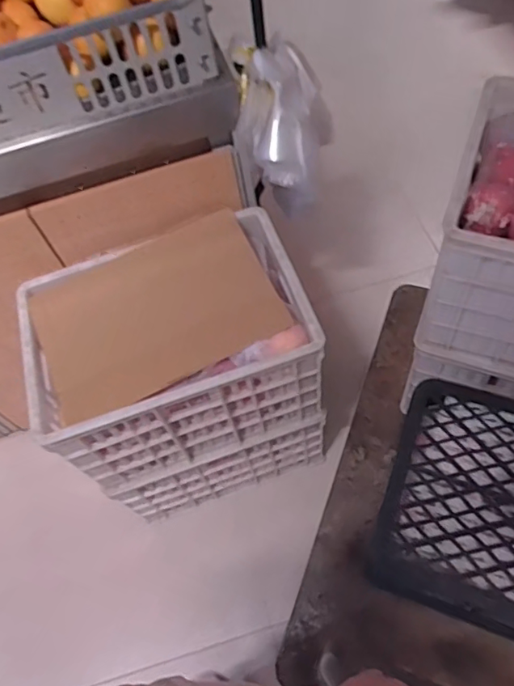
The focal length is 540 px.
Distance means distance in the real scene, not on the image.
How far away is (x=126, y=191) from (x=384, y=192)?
41.42 inches

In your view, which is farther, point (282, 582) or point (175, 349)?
point (282, 582)

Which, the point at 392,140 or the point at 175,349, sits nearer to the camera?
the point at 175,349

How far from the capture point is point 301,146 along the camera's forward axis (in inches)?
36.28

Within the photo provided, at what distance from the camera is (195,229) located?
1030mm

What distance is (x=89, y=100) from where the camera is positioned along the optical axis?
2.734 feet

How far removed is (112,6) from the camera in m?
0.758

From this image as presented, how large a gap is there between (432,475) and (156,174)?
733mm

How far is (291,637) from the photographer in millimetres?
1060

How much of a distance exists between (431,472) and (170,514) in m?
0.746

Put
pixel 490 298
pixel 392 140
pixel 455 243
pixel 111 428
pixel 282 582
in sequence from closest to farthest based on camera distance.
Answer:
pixel 455 243 < pixel 490 298 < pixel 111 428 < pixel 282 582 < pixel 392 140

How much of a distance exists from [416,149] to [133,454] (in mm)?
1363

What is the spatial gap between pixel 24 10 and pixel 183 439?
758 millimetres

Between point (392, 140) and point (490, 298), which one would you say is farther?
point (392, 140)

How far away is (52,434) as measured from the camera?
882 mm

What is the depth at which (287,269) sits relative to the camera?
39.08 inches

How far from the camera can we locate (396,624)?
104.1cm

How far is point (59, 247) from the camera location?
3.456ft

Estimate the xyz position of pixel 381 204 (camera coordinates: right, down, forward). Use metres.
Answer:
(0.414, -0.463, 1.804)

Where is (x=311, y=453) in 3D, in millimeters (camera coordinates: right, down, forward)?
(137, 277, 1355)

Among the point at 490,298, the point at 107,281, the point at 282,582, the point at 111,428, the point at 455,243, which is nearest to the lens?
the point at 455,243

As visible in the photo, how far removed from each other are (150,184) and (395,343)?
699 mm

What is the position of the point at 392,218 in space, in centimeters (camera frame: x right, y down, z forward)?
(45.5, -41.7, 181.7)
